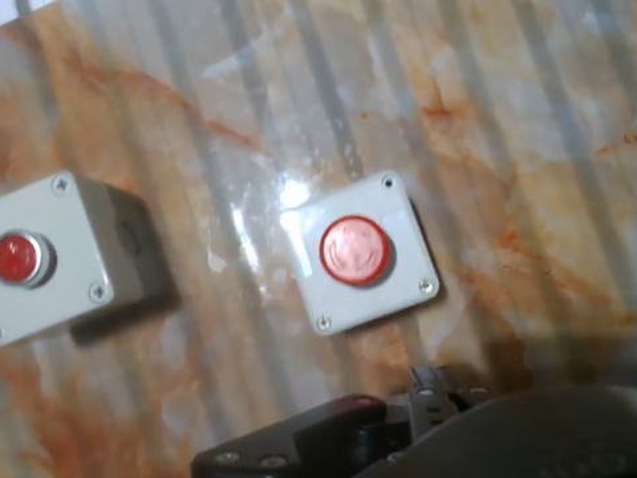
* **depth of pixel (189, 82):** 0.407 m.
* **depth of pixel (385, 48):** 0.394 m.
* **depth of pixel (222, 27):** 0.407 m.
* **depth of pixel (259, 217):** 0.397 m.
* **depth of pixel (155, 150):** 0.406 m.
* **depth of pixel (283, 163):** 0.397 m.
